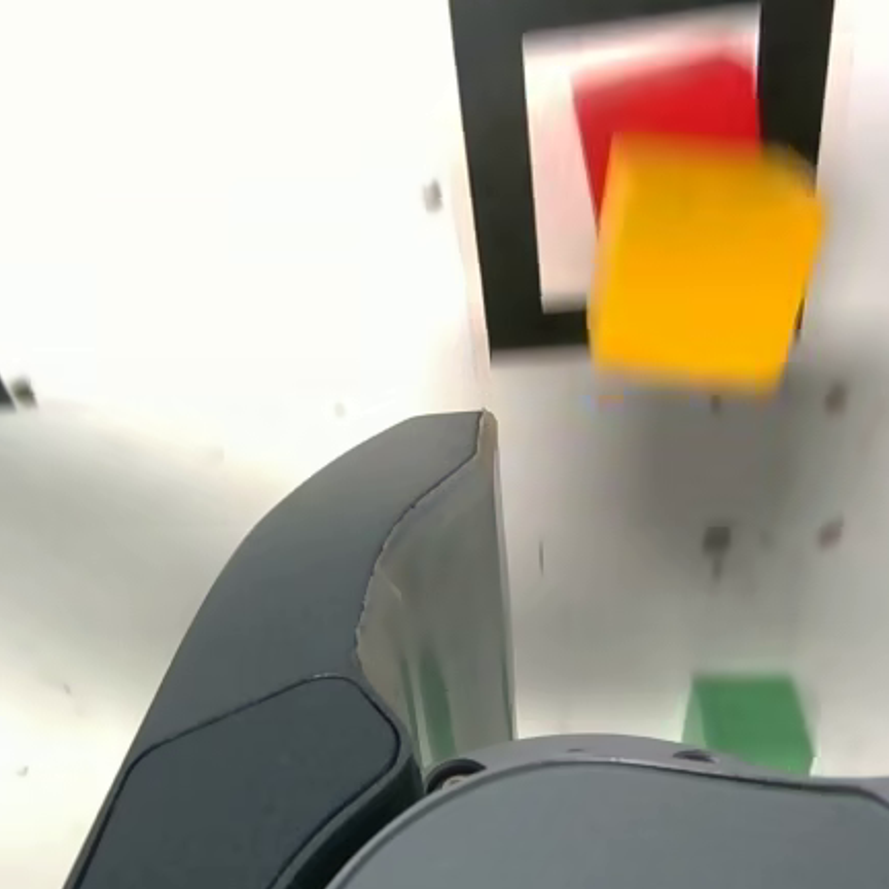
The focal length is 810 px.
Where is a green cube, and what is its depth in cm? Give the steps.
Position in the image: (750, 723)
Edges: (689, 704), (808, 728)
Span in pixels = sqrt((808 - 689)**2 + (728 - 704)**2) = 121 px
Actual span ~ 4.7 cm
Distance = focal length * actual span / span in pixels = 810 * 4.7 / 121 = 31.5 cm
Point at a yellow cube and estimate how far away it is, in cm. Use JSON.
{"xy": [702, 260], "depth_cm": 17.1}
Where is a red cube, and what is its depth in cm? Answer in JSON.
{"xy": [657, 108], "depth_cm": 18.6}
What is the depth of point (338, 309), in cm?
25.4
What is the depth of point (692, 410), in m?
0.27
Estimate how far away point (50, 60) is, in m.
0.22
